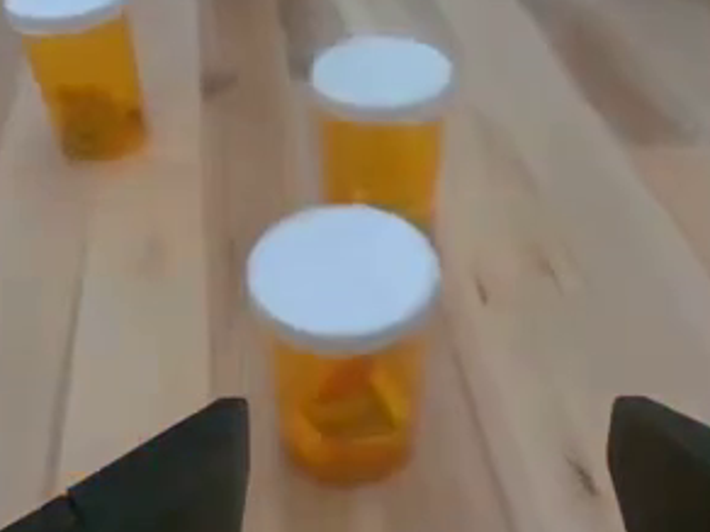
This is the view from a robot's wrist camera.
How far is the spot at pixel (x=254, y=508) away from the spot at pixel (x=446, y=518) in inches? 2.0 inches
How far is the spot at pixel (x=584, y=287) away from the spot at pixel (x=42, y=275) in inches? 7.5 inches
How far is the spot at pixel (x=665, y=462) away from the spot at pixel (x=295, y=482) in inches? 5.7 inches
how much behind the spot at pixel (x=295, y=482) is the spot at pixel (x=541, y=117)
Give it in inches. 5.2 inches
